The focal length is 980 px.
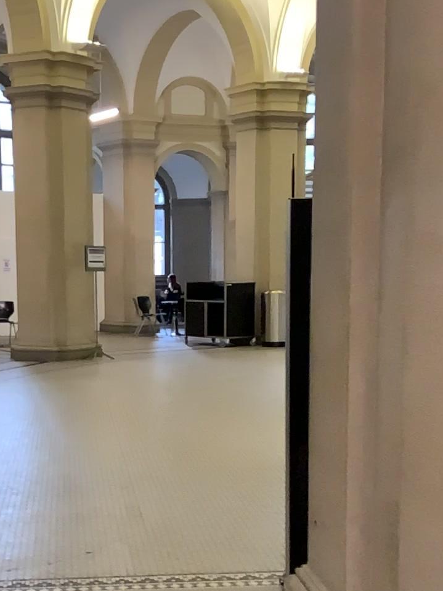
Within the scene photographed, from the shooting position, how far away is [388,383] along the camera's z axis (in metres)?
3.33

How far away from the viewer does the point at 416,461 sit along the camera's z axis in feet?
8.93

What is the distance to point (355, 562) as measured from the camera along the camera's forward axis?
11.7 ft

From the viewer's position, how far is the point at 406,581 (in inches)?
110

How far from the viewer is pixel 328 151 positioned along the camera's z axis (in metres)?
3.74

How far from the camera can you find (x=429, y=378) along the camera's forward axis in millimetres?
2658

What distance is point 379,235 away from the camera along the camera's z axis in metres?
3.43
